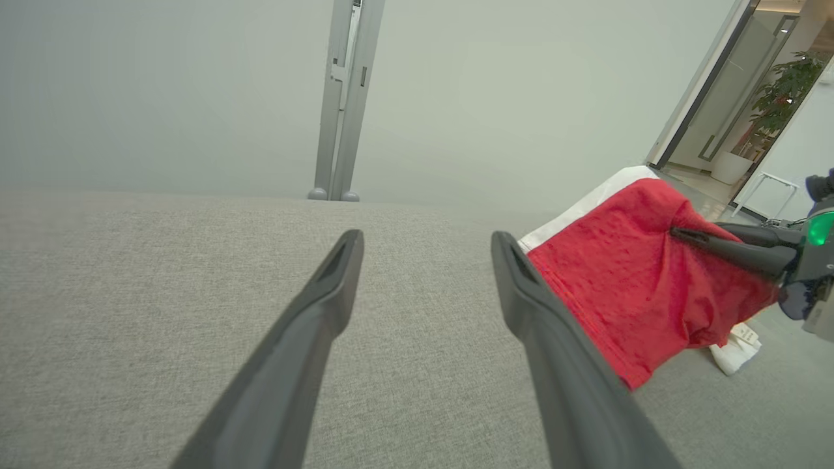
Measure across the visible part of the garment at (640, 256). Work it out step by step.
True span ≈ 14.2 cm
Endpoints: (603, 202), (701, 346)
Apparent span = √((701 − 603)² + (346 − 202)²) = 174 px
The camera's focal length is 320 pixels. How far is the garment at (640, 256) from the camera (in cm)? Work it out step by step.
Distance from the camera = focal length × true span / apparent span = 320 × 14.2 / 174 = 26.1 cm
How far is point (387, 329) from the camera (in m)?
0.24
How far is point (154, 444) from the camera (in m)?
0.14
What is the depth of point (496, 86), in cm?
71.8
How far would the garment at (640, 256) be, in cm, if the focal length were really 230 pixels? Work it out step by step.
Distance from the camera = focal length × true span / apparent span = 230 × 14.2 / 174 = 18.8 cm
